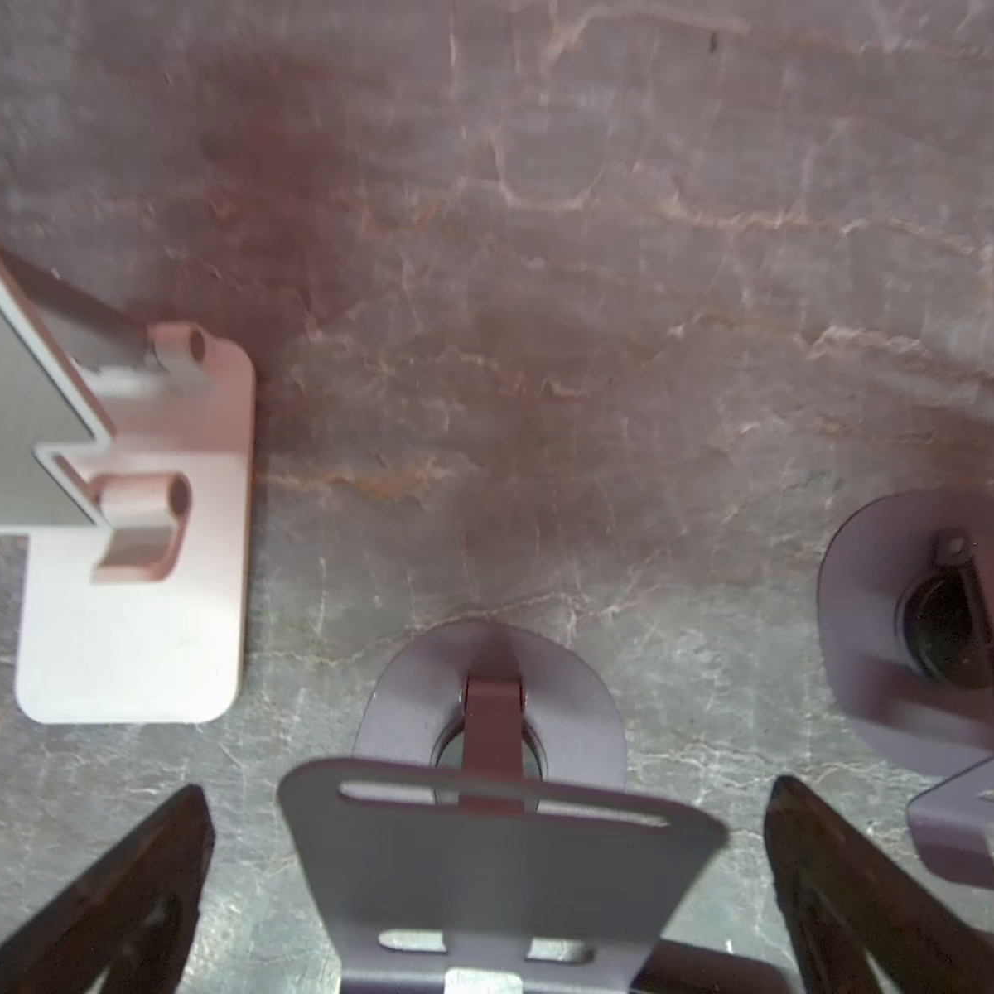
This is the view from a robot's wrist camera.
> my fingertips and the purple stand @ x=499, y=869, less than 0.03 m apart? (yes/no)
yes
